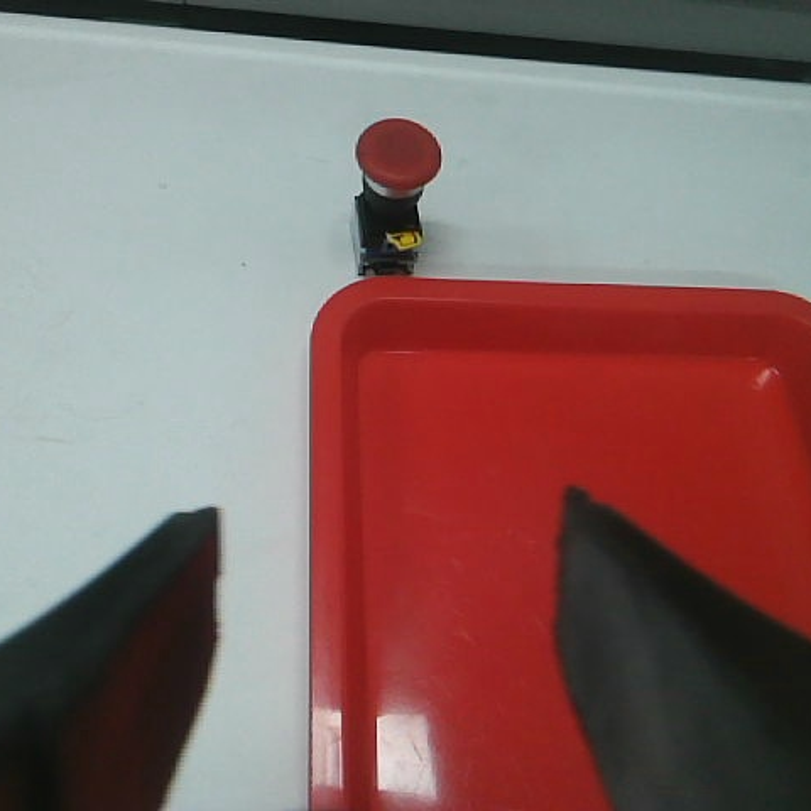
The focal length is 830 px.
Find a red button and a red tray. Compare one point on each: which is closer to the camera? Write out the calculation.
Red button: at (399, 159), depth: about 36.7 cm
Red tray: at (712, 413), depth: about 41.5 cm
Comparison: 36.7 < 41.5
Closer: red button
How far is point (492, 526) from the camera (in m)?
0.368
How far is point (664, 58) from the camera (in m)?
0.531
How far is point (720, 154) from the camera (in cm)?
49.9
